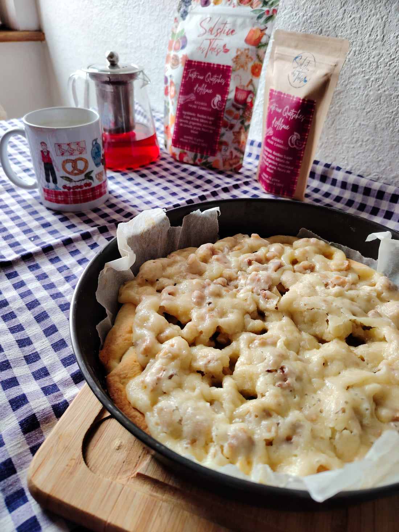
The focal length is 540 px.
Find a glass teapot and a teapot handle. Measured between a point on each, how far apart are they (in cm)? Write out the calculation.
Glass teapot: pixel (119, 111), depth ≈ 71.0 cm
Teapot handle: pixel (73, 89), depth ≈ 73.5 cm
Offset across the image ≈ 7.6 cm
Depth offset = 73.5 - 71.0 = 2.5 cm
Straight-line distance = sqrt(offset across the image^2 + depth offset^2) = sqrt(7.6^2 + 2.5^2) = 8.0 cm
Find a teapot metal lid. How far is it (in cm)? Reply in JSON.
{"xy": [112, 69], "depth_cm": 68.5}
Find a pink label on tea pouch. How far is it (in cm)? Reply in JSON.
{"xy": [284, 142], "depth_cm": 65.1}
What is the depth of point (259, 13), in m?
0.652
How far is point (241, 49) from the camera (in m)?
0.668
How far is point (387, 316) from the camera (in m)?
0.467
